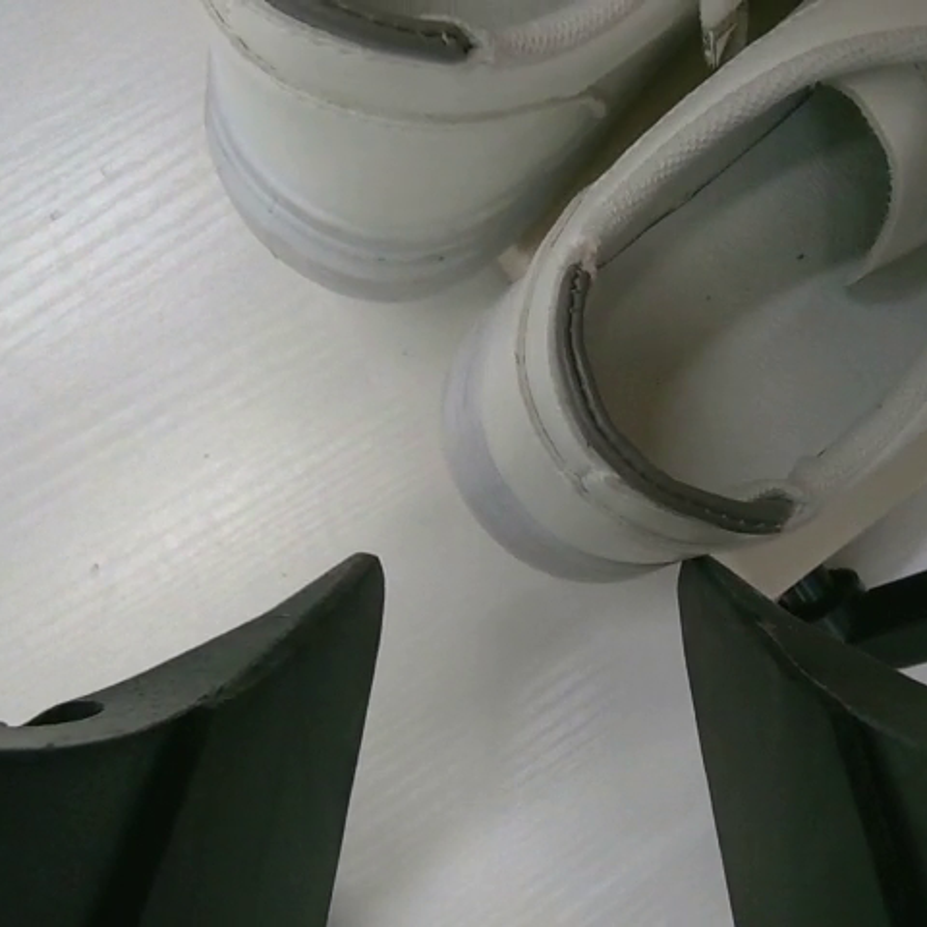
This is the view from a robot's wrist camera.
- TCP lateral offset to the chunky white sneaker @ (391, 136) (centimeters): 2.0 left
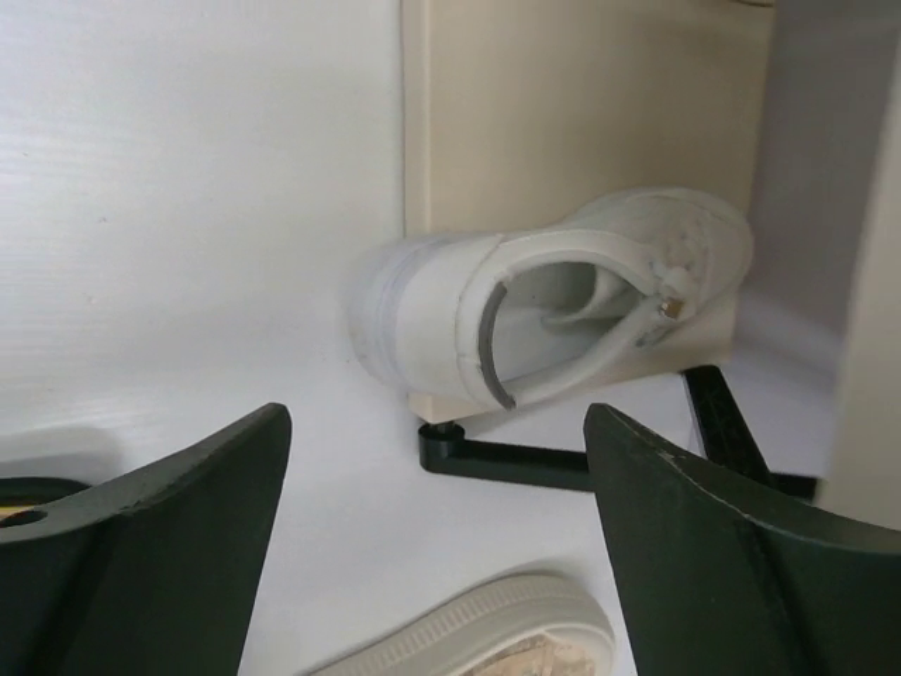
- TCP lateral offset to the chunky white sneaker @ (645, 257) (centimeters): 8.1 right
